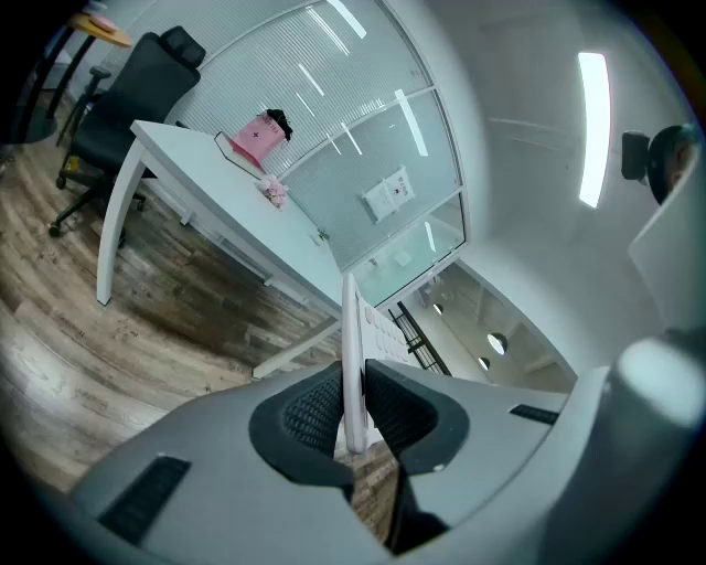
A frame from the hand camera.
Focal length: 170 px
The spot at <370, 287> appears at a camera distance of 277 centimeters.
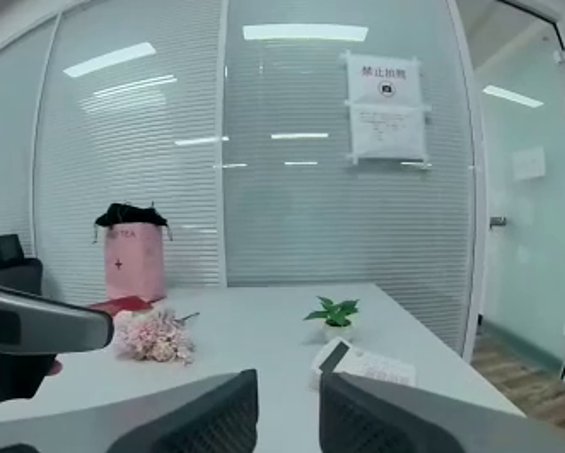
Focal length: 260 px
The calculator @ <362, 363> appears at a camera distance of 38 centimeters.
